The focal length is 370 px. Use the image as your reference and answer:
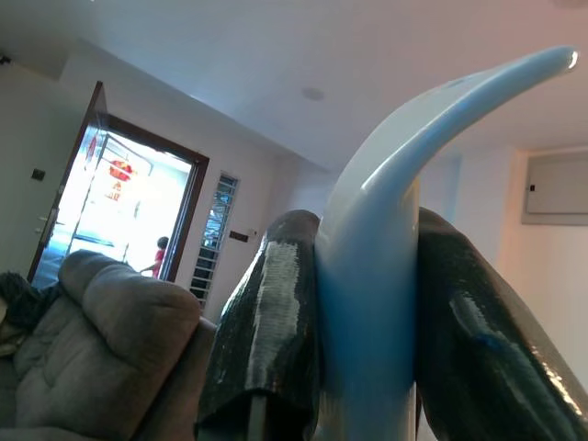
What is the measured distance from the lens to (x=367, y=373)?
70 millimetres

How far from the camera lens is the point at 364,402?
2.84 inches

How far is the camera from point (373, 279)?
0.066 meters

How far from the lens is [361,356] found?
0.070 metres

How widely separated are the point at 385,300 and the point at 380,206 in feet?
0.056

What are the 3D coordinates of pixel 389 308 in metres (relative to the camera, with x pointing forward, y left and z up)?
(0.067, -0.017, -0.017)

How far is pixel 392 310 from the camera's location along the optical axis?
2.64 inches

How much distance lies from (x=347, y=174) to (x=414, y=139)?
15mm

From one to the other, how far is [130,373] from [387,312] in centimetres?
98.8

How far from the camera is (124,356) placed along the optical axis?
2.991 feet

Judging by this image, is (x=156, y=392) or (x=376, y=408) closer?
(x=376, y=408)

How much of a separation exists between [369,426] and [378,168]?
2.01 inches

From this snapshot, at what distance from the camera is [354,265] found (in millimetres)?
66

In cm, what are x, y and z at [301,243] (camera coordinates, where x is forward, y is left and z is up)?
(7.6, -0.2, -0.6)

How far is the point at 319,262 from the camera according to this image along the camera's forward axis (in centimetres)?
7.2

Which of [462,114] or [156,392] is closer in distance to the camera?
[462,114]

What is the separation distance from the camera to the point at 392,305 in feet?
0.220

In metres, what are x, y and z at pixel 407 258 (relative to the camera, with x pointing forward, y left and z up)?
(0.067, -0.020, -0.008)

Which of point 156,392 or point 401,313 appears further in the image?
point 156,392

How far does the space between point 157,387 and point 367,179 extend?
39.80 inches
